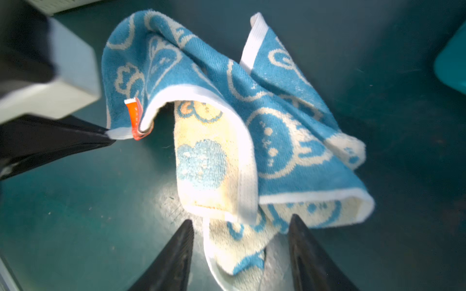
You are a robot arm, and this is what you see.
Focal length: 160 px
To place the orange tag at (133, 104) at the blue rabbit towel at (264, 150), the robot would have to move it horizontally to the right in the image.
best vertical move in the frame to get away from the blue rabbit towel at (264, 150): down
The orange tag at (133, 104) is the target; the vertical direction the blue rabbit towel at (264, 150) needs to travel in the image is up.
